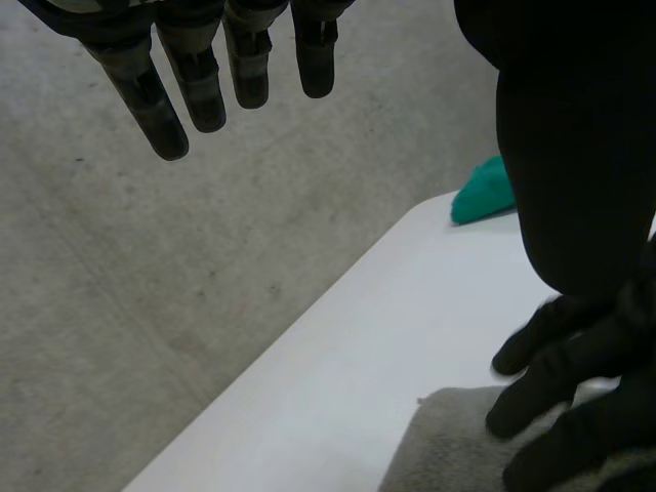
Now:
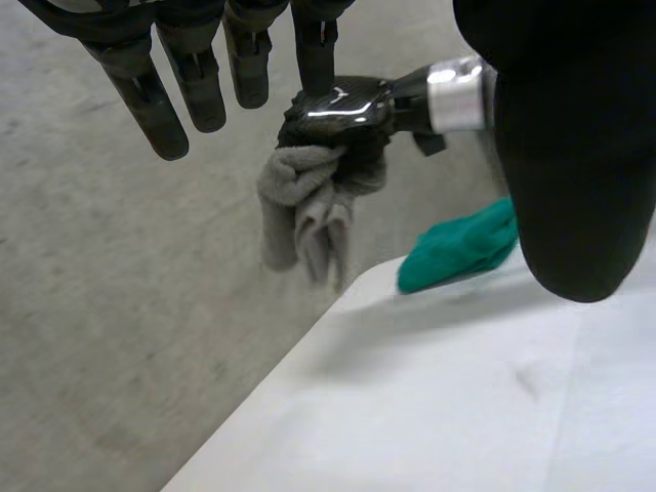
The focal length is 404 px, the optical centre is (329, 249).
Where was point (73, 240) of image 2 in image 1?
[141, 161]
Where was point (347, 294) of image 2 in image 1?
[399, 225]
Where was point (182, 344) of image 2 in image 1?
[241, 265]
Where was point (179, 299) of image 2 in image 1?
[238, 222]
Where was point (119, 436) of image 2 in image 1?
[188, 341]
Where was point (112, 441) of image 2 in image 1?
[182, 345]
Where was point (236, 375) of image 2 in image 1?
[289, 296]
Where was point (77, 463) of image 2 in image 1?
[154, 360]
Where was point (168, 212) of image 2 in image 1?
[227, 138]
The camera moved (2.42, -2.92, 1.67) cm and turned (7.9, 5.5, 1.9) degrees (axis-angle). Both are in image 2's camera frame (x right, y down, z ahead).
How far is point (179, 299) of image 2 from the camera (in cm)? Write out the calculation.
In image 1: (238, 222)
Lens distortion: small
With the camera's turn undone = (238, 222) rotated by (-7.9, -5.5, -1.9) degrees = (196, 282)
Parallax in x = 196 - 179 = 17 px
Pixels from centre = 196 - 329 = -133 px
Depth = (focal length * move right - pixels from centre * move ahead) / parallax = (404 * 2.42 - (-133) * 1.67) / 17 = (977.68 - (-222.11)) / 17 = 1199.79 / 17 = 70.6 cm
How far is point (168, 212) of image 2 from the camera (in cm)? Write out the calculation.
In image 1: (227, 138)
Lens distortion: small
With the camera's turn undone = (227, 138) rotated by (-7.9, -5.5, -1.9) degrees = (185, 198)
Parallax in x = 185 - 168 = 17 px
Pixels from centre = 185 - 329 = -144 px
Depth = (focal length * move right - pixels from centre * move ahead) / parallax = (404 * 2.42 - (-144) * 1.67) / 17 = (977.68 - (-240.48)) / 17 = 1218.16 / 17 = 71.7 cm
